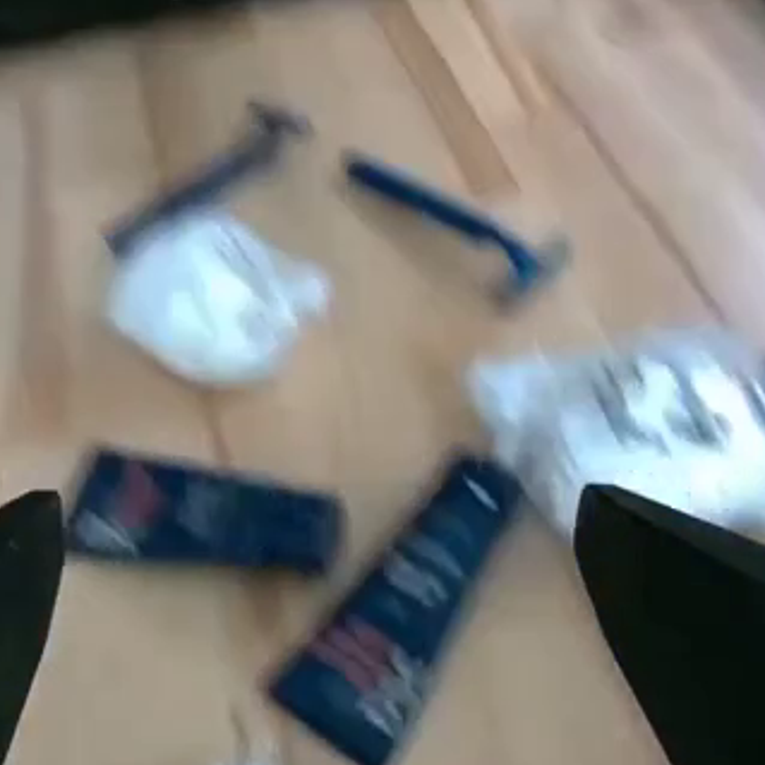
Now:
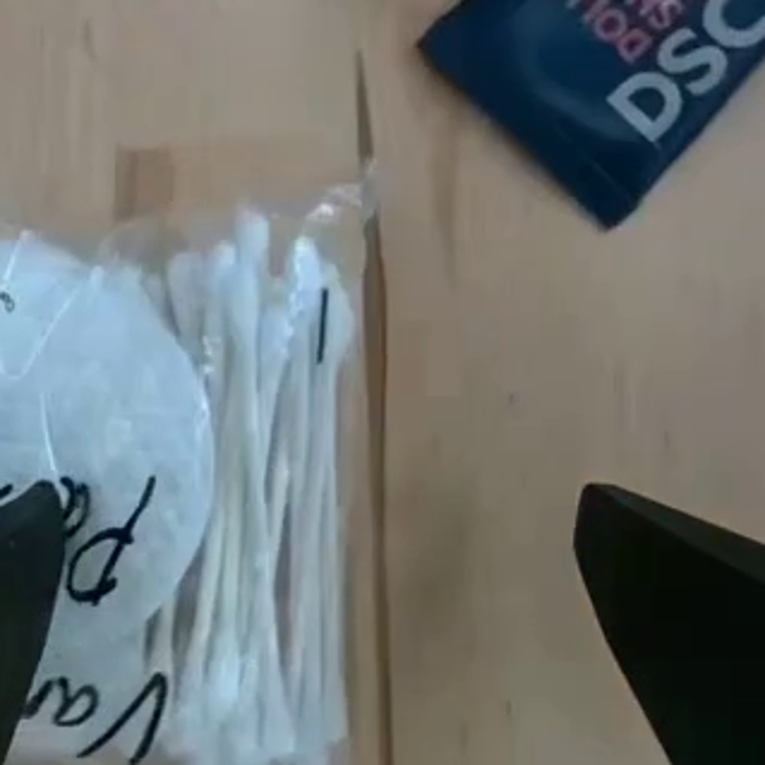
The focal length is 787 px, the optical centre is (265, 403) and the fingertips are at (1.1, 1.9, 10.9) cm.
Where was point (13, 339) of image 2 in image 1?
out of view
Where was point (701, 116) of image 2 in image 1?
[409, 715]
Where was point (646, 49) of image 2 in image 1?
[371, 680]
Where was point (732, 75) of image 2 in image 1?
[415, 691]
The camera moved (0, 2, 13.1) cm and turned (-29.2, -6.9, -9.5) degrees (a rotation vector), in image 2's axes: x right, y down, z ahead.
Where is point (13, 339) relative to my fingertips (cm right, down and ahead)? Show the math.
In image 1: out of view, so can't triangulate
Depth ≈ 13.7 cm
Right of the camera = (x − centre x) × depth ÷ focal length = (13 − 265) × 13.7 ÷ 787 = -4.4 cm
Down from the camera = (y − centre y) × depth ÷ focal length = (339 − 403) × 13.7 ÷ 787 = -1.1 cm
Offset = (right, down, depth) − fingertips = (-4.4, -1.1, 13.7) − (1.1, 1.9, 10.9) = (-5.5, -3.0, 2.8) cm
Is that point where the fingertips would close? no
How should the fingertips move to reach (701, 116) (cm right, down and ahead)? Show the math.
In image 1: (409, 715)
Lens distortion: small
Corrected for the turn = (409, 715) rotated by (29.2, 6.9, 9.5) degrees = (478, 328)
Shift in x = 478 − 701 = -223 px
Pixels from centre = 478 − 265 = 213 px
Depth = (focal length × move right − pixels from centre × move ahead) ÷ shift = (787 × 0 − 213 × 13.1) ÷ (-223) = (0 − 2790.3) ÷ (-223) = -2790.3 ÷ (-223) = 12.5 cm
Right of the camera = (x − centre x) × depth ÷ focal length = (701 − 265) × 12.5 ÷ 787 = 6.9 cm
Down from the camera = (y − centre y) × depth ÷ focal length = (116 − 403) × 12.5 ÷ 787 = -4.6 cm
Offset = (right, down, depth) − fingertips = (6.9, -4.6, 12.5) − (1.1, 1.9, 10.9) = (5.8, -6.5, 1.6) cm
Is that point where the fingertips would close? no
